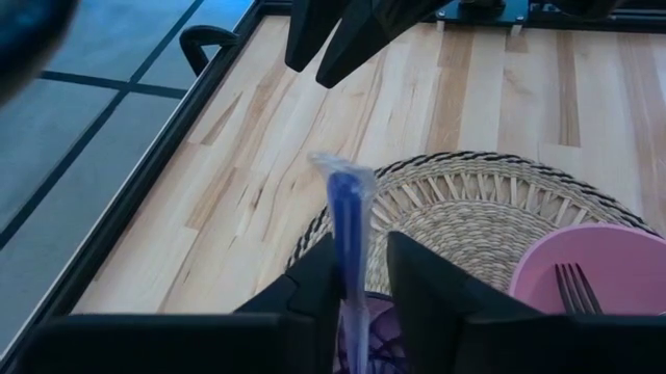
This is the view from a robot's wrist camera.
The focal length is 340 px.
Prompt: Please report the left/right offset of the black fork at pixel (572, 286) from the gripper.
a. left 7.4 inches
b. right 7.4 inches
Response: b.

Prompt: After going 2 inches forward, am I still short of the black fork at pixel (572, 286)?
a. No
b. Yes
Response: b.

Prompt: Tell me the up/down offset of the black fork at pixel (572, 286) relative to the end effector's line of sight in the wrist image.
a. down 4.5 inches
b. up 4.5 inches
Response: a.

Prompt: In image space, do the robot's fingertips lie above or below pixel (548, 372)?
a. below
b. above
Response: b.

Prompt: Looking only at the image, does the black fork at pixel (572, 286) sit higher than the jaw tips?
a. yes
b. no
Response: b.

